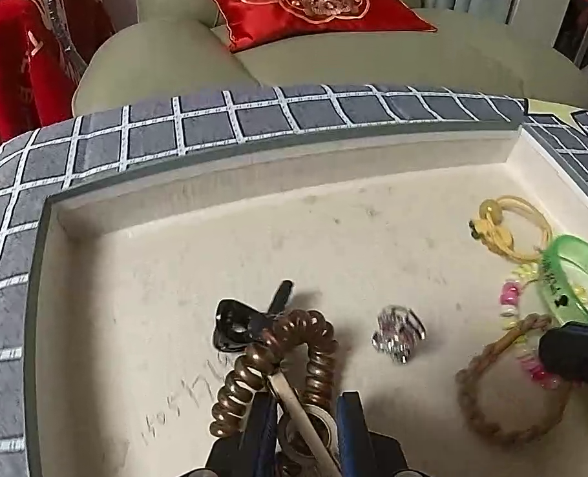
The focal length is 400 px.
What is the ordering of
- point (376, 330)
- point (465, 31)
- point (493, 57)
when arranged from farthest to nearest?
point (465, 31) → point (493, 57) → point (376, 330)

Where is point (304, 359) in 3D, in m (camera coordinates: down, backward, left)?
(0.044, -0.141, -0.004)

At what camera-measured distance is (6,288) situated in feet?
0.54

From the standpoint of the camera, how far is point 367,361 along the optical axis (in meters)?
0.15

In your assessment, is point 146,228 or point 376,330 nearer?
point 376,330

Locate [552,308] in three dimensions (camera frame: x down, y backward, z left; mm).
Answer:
(28, -157, -121)

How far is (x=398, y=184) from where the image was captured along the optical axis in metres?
0.22

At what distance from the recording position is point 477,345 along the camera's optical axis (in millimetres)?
153

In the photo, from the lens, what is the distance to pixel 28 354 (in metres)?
0.11

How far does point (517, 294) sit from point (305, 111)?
0.20m

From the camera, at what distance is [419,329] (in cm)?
13.1

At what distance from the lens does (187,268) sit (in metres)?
0.18

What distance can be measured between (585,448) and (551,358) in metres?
0.05

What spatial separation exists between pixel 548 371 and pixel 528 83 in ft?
2.24

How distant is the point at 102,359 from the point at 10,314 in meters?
0.06

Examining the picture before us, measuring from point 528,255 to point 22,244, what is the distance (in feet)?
0.90

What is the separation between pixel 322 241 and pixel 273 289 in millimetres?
36

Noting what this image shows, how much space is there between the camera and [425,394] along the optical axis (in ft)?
0.45

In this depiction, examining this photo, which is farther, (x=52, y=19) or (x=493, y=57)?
(x=493, y=57)

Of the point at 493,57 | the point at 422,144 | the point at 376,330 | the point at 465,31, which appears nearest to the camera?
the point at 376,330

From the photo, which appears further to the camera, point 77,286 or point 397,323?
point 77,286

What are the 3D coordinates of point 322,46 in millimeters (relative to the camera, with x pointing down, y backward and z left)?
(-331, -627, -46)

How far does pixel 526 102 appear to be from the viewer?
34.5 centimetres
